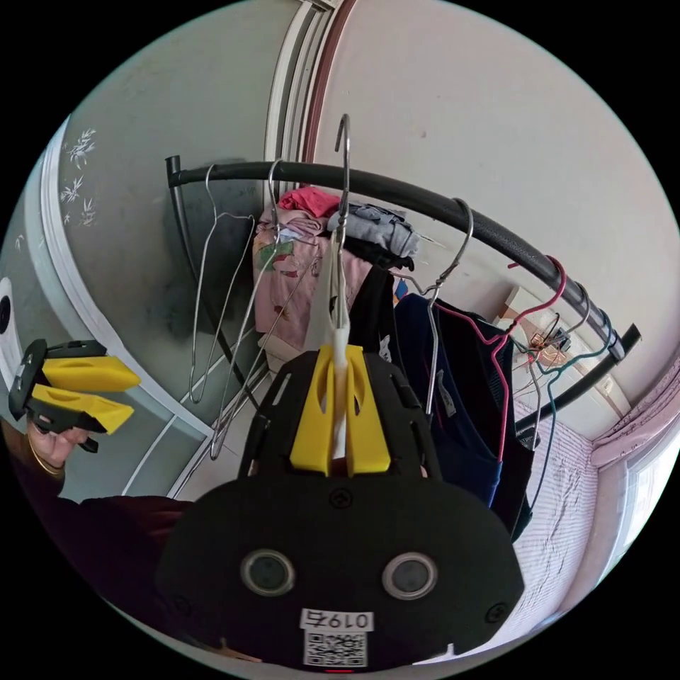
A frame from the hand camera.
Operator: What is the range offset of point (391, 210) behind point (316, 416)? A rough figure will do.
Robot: From the camera, point (391, 210) is more distant than point (316, 416) by 49 centimeters.
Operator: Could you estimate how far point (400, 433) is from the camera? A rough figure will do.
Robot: Judging by eye, point (400, 433) is 7 centimeters from the camera.
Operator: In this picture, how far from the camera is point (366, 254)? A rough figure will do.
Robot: The picture puts point (366, 254) at a depth of 63 centimeters.
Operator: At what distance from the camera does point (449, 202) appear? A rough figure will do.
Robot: In this image, the depth of point (449, 202) is roughly 12 centimeters.
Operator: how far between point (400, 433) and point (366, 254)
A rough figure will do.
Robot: The distance from point (400, 433) to point (366, 254) is 65 centimeters.
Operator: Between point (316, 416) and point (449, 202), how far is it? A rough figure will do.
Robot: The estimated distance from point (316, 416) to point (449, 202) is 17 centimeters.
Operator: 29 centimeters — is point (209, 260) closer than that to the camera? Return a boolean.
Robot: False
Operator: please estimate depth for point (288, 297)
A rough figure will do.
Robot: Point (288, 297) has a depth from the camera of 81 centimeters.
